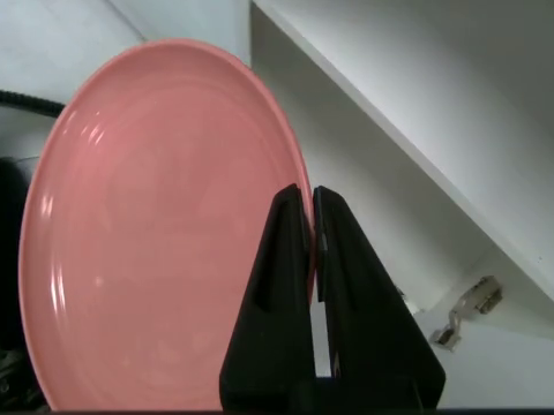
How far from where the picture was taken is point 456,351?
37.4 cm

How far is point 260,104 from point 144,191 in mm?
77

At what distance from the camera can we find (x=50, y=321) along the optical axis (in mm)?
184

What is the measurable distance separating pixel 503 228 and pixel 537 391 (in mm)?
119

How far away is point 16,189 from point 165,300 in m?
0.380

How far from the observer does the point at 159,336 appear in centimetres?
17.0

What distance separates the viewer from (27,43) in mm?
701

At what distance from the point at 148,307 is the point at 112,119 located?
91mm

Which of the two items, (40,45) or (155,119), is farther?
(40,45)

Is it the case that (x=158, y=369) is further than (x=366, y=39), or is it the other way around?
(x=366, y=39)

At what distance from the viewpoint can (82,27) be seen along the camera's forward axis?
0.700m

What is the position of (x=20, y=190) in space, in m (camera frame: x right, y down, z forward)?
(-0.303, -0.019, 0.446)

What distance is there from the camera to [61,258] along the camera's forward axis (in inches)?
7.49

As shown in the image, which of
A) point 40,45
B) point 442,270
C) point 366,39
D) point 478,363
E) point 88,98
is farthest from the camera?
point 40,45

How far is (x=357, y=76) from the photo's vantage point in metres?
0.266

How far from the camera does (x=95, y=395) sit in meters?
0.169

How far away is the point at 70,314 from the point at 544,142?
0.310m

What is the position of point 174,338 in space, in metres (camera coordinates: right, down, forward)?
(-0.045, 0.058, 0.166)

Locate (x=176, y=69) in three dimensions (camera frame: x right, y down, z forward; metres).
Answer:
(-0.042, -0.058, 0.158)

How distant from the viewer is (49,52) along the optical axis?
696 millimetres

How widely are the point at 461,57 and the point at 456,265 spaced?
0.318 m

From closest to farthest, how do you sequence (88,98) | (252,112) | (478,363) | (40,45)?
(252,112) < (88,98) < (478,363) < (40,45)

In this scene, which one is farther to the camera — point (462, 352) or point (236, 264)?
point (462, 352)
